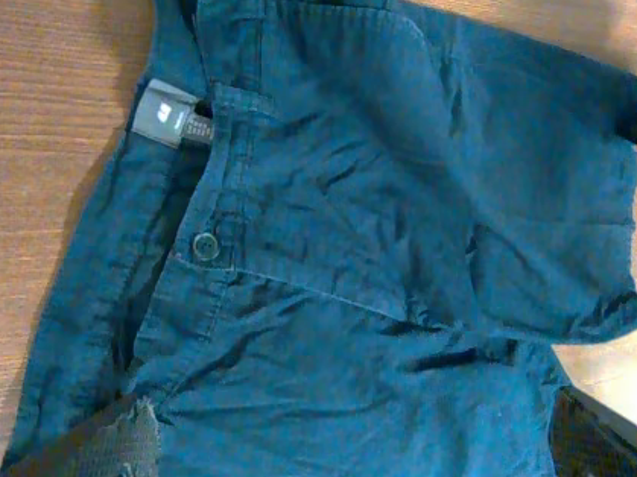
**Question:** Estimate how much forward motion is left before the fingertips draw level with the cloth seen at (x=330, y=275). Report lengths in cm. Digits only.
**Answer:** 23.6

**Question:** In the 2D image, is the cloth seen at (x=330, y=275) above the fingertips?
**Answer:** yes

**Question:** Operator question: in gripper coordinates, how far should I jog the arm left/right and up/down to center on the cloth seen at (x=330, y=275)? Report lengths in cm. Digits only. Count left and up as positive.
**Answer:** [2.0, -10.6]

